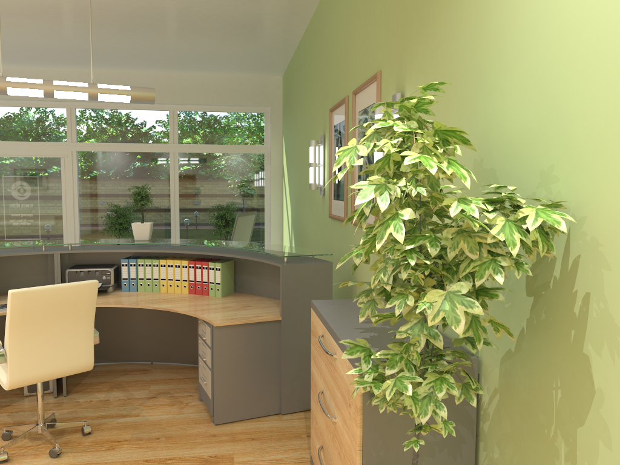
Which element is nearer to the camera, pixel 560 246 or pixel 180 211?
pixel 560 246

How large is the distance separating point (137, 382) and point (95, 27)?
432 centimetres

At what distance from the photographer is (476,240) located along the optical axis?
1447 millimetres

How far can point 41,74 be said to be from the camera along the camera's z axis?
8603 millimetres

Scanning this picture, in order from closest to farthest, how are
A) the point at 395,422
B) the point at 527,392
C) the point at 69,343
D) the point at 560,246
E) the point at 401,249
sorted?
the point at 401,249 < the point at 560,246 < the point at 527,392 < the point at 395,422 < the point at 69,343

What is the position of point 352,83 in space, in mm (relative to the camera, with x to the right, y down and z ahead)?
(323, -1130, 4064)

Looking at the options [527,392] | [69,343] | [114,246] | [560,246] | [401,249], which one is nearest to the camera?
[401,249]

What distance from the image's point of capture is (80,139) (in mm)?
8895

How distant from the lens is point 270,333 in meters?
3.74

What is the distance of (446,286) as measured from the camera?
1.48 m

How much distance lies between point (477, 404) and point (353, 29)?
295 centimetres

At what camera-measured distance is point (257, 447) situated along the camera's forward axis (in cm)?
334

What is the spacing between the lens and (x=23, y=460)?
317 centimetres

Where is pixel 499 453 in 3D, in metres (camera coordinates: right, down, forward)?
(0.67, 0.78, 1.90)

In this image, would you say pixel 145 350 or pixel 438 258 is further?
pixel 145 350

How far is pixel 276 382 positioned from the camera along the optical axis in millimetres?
3787

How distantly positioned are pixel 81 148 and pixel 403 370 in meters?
8.43

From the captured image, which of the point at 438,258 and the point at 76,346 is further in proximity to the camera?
the point at 76,346

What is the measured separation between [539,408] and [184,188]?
819 cm

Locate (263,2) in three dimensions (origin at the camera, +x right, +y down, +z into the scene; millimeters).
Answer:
(-475, -2358, 5510)

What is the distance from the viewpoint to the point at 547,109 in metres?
1.60

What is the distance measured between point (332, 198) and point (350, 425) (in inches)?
117

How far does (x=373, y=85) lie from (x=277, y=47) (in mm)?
4190
